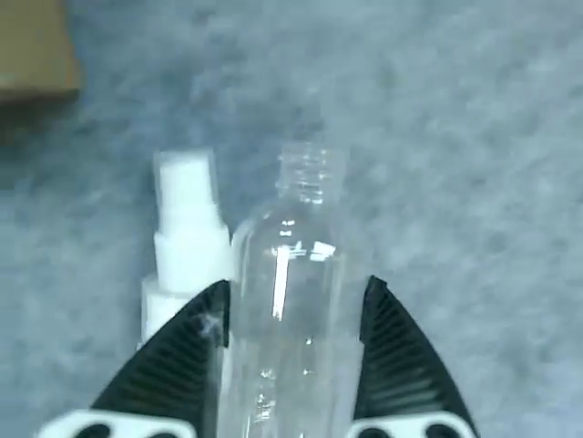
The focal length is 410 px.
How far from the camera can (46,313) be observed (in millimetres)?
140

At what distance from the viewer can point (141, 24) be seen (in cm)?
10.7

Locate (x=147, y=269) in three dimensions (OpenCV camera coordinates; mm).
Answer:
(-50, 16, 134)

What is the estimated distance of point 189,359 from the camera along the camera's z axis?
9.4 centimetres

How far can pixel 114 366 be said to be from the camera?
0.148 metres

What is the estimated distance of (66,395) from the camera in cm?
15.2

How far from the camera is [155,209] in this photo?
0.126 meters

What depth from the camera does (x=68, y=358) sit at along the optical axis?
0.147 m

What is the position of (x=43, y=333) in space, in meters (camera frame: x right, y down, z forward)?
(-0.090, 0.039, 0.142)

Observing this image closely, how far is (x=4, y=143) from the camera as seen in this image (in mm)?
119

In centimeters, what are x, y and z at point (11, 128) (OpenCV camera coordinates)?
(-8.3, -2.6, 11.7)

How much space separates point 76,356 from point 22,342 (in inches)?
0.73

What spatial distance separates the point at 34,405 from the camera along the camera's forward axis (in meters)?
0.153
